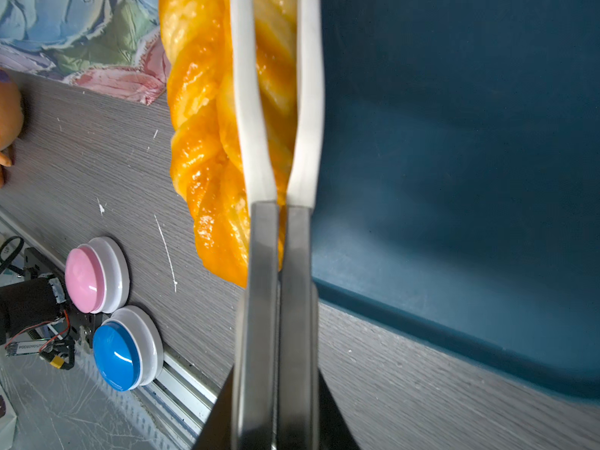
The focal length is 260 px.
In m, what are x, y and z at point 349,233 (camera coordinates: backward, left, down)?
(-0.173, -0.032, 0.006)

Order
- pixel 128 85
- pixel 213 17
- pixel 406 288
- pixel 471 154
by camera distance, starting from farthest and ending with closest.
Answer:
pixel 128 85 > pixel 406 288 > pixel 471 154 > pixel 213 17

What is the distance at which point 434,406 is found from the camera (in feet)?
0.562

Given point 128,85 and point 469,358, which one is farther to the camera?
point 128,85

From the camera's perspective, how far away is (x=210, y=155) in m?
0.099

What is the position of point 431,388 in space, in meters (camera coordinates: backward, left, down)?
(-0.171, -0.083, 0.097)

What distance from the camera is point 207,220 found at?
0.323ft

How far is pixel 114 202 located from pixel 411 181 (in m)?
0.303

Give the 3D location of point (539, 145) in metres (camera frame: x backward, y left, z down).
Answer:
(-0.135, -0.113, -0.036)

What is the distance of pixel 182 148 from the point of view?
0.342 feet

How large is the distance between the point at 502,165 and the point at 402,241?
0.195ft

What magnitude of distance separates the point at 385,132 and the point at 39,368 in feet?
2.080

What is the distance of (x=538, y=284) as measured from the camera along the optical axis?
142mm

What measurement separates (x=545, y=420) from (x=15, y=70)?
37.3 centimetres

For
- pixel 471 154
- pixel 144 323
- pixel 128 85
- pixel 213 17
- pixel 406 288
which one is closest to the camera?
pixel 213 17

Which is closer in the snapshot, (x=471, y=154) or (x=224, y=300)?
(x=471, y=154)

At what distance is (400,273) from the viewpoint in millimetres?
165

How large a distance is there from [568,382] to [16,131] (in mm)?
581

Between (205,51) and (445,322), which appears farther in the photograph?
(445,322)

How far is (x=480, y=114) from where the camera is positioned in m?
0.141

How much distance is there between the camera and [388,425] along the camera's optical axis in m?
0.184

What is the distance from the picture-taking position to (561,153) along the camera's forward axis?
0.133 metres

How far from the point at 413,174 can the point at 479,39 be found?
66 millimetres
